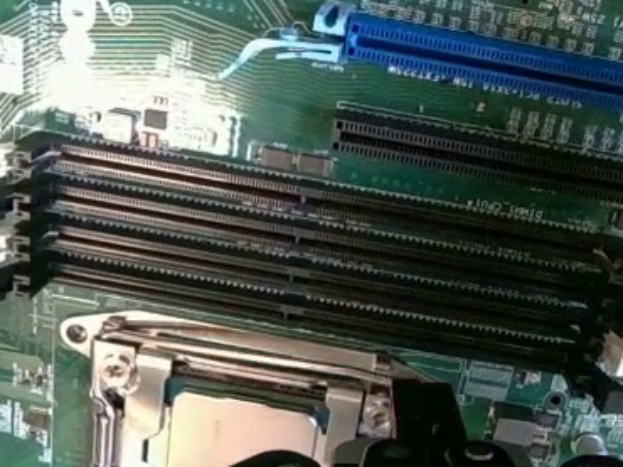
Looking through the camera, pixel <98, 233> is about 0.16 meters away.
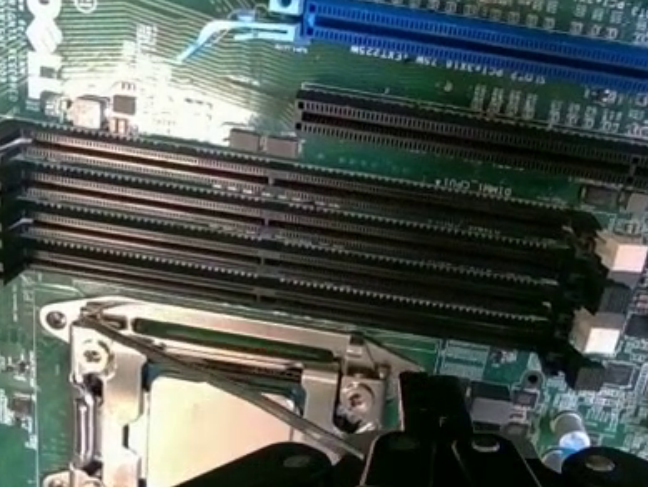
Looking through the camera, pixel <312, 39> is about 0.13 meters away.
